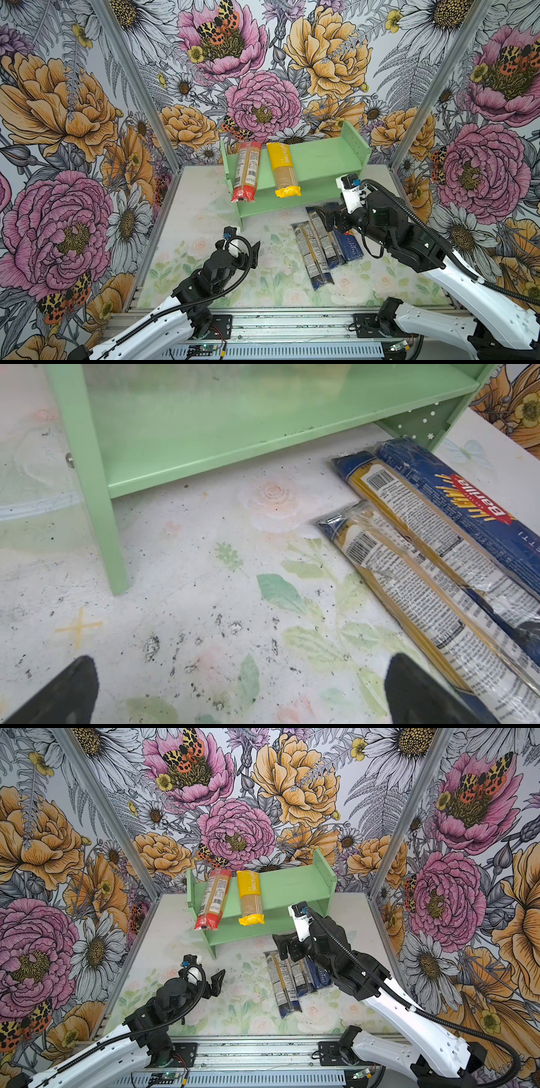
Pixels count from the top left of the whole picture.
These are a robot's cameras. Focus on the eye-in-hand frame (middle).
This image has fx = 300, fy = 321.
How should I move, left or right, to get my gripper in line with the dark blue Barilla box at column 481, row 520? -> The answer is right.
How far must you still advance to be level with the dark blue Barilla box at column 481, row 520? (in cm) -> Around 24.9 cm to go.
